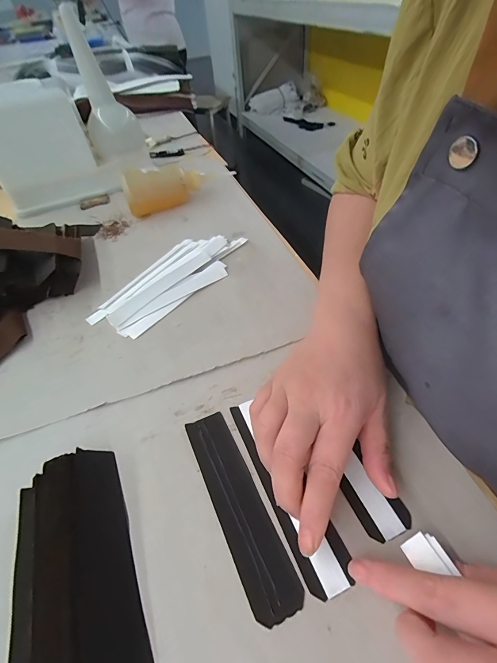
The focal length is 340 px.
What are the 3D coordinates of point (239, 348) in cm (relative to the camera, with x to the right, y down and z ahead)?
(-0.8, 1.7, 33.2)

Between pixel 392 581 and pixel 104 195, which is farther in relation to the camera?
pixel 104 195

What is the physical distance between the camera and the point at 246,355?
326 millimetres

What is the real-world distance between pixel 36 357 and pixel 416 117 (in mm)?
384

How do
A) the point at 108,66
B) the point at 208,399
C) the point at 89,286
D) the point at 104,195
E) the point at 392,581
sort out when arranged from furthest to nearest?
the point at 108,66 > the point at 104,195 > the point at 89,286 > the point at 208,399 > the point at 392,581

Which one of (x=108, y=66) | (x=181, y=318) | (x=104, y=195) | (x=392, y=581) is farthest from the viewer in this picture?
(x=108, y=66)

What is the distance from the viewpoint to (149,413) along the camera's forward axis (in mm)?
295

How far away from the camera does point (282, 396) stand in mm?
236

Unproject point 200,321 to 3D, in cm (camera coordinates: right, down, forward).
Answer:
(-5.2, -1.1, 36.7)

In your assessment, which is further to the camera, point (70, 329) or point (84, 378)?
point (70, 329)

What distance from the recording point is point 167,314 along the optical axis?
37.7 centimetres

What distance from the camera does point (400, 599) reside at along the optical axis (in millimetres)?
177

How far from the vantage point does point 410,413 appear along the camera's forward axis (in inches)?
10.66

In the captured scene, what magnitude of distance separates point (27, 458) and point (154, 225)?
0.36m

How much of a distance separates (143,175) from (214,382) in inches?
14.78

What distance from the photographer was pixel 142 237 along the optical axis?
49.8cm

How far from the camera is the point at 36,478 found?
241 mm

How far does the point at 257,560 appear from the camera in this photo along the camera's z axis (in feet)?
0.70

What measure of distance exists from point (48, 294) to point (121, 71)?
0.97 meters

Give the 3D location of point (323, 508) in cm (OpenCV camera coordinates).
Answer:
(4.4, 10.4, 20.2)

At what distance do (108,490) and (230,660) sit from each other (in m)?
0.13

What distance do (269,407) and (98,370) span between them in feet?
0.60

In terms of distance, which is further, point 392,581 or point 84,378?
point 84,378
